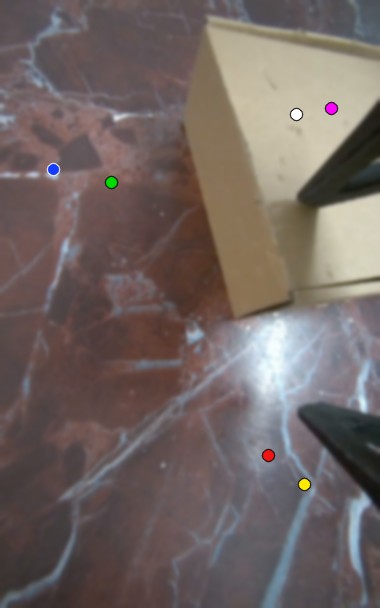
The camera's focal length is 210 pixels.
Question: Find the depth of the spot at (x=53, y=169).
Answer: Approx. 0.126 m.

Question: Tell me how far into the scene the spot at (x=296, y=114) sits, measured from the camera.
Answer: Approx. 0.107 m.

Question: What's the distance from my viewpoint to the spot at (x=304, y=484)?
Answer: Approx. 0.118 m.

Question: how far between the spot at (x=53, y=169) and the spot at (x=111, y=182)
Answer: Approx. 0.031 m.

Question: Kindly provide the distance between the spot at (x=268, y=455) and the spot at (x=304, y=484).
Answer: Approx. 0.025 m.

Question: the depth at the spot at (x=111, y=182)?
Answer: Approx. 0.133 m.

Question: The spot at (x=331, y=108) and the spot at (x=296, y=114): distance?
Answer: Approx. 0.028 m.

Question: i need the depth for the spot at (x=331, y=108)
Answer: Approx. 0.117 m.

